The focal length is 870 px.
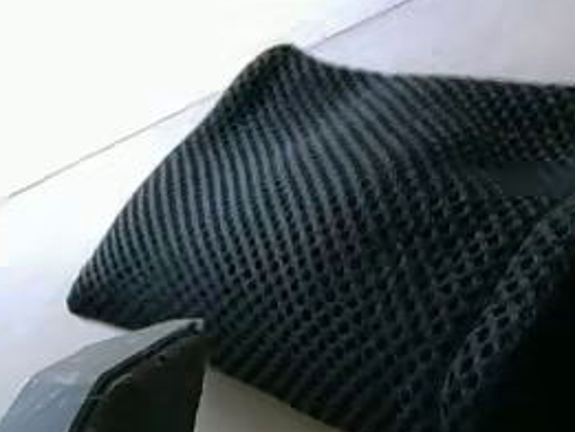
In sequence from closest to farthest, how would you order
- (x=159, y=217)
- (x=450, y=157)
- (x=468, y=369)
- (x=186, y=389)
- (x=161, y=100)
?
(x=186, y=389) < (x=468, y=369) < (x=450, y=157) < (x=159, y=217) < (x=161, y=100)

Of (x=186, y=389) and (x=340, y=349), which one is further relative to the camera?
(x=340, y=349)

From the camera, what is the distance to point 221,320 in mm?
184

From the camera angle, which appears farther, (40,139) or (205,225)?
(40,139)

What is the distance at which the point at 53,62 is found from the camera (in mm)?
364

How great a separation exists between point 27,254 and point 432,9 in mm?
145

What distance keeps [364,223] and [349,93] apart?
0.193 ft

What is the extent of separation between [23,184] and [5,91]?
0.239 feet

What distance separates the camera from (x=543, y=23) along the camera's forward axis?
22.6 centimetres

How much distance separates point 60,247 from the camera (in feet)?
0.910

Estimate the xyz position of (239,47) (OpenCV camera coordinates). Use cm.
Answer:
(-1.5, -5.5, 29.7)

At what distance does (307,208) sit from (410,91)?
0.041m

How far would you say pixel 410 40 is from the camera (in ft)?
0.825

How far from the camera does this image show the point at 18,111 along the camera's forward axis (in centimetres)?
35.3

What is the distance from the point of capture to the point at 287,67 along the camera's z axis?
24.1cm

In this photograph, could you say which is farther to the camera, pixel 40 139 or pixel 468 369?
pixel 40 139

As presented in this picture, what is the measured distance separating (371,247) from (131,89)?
0.576 feet

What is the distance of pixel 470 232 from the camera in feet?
0.490

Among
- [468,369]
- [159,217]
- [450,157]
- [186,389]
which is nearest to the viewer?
[186,389]

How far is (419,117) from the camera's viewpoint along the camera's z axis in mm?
188

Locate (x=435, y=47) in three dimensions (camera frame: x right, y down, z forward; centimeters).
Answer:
(4.1, -4.7, 24.3)

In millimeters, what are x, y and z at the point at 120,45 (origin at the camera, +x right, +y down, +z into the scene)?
(-60, -63, 344)

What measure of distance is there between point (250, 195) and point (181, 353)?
10.8 cm
